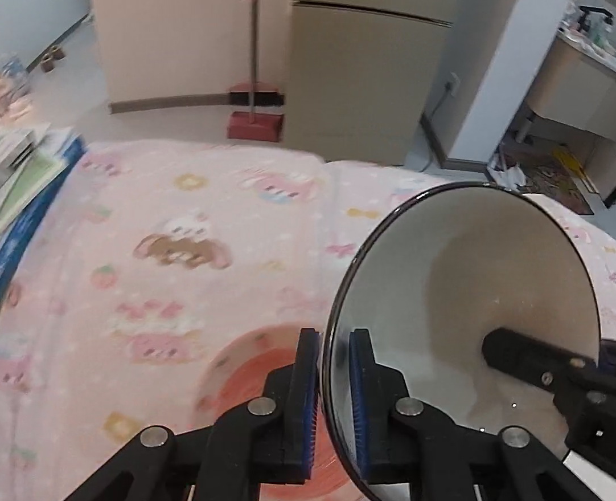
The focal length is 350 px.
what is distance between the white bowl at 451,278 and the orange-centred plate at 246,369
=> Estimated: 145 mm.
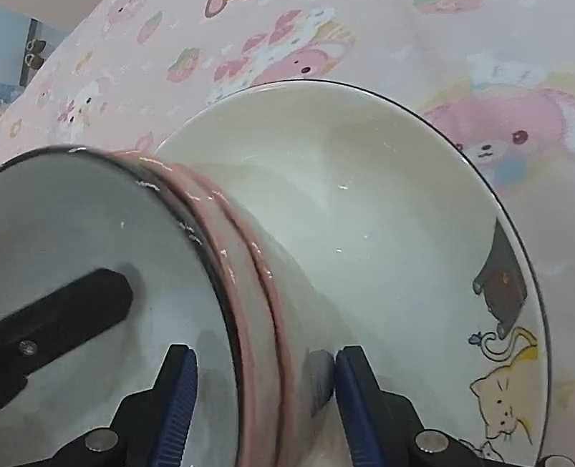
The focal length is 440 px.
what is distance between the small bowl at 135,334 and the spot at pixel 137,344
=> Estimated: 4 mm.
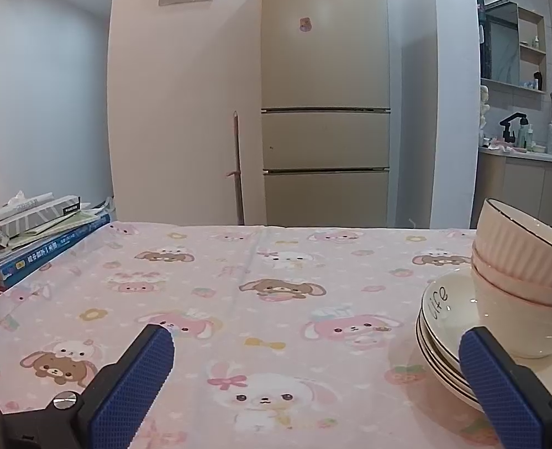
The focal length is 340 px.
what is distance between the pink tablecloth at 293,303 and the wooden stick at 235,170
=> Estimated: 1331 mm.
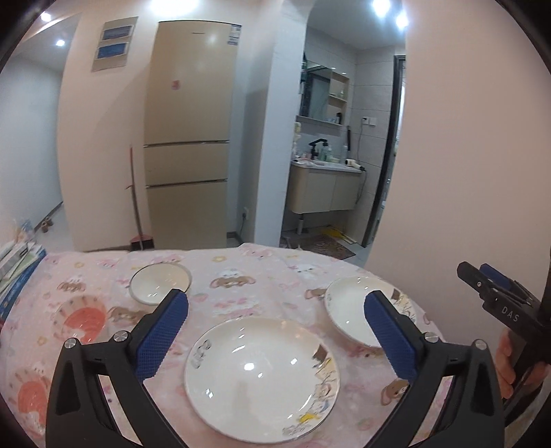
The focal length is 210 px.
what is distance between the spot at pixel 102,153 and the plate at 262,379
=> Estimated: 1795 mm.
